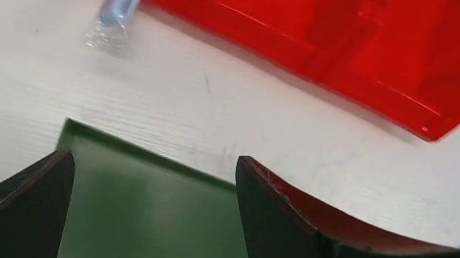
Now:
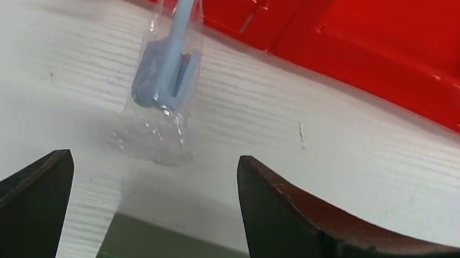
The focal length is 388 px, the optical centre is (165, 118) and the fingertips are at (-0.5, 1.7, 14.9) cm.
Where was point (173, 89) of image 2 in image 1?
[124, 10]
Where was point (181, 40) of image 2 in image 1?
out of view
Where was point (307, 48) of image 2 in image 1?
[205, 11]
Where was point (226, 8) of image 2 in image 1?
out of view
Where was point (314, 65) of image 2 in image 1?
[210, 23]
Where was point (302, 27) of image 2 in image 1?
out of view
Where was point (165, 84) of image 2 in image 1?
[119, 6]
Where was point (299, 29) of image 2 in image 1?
out of view
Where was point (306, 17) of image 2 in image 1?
out of view
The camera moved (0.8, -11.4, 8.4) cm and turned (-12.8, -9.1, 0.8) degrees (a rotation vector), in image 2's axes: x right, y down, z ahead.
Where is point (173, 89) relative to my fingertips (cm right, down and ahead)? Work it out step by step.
In image 1: (124, 10)
Lens distortion: small
Without the rotation = (124, 10) rotated by (12.8, 9.1, -0.8) degrees = (183, -91)
Disparity in y = -91 - 89 = -180 px
Pixels from centre = -91 - 118 = -209 px
Depth = (focal length · move down - pixels from centre · move ahead) / disparity = (388 · (-11.4) - (-209) · 8.4) / (-180) = (-4423.2 - (-1755.6)) / (-180) = -2667.6 / (-180) = 14.8 cm
Right of the camera = (x - centre x) · depth / focal length = (173 - 165) · 14.8 / 388 = 0.3 cm
Down from the camera = (y - centre y) · depth / focal length = (89 - 118) · 14.8 / 388 = -1.1 cm
From the fingertips = (right, down, depth) - fingertips = (0.3, -1.1, 14.8) - (-0.5, 1.7, 14.9) = (0.8, -2.8, -0.1) cm
Is that point where the fingertips would close? no
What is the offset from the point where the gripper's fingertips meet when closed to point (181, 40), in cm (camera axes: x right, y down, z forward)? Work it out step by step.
In image 1: out of view, so can't triangulate
Depth ≈ 15.5 cm
Right of the camera = (x - centre x) · depth / focal length = (181 - 165) · 15.5 / 388 = 0.6 cm
Down from the camera = (y - centre y) · depth / focal length = (40 - 118) · 15.5 / 388 = -3.1 cm
From the fingertips = (right, down, depth) - fingertips = (0.6, -3.1, 15.5) - (-0.5, 1.7, 14.9) = (1.1, -4.8, 0.6) cm
Is that point where the fingertips would close? no
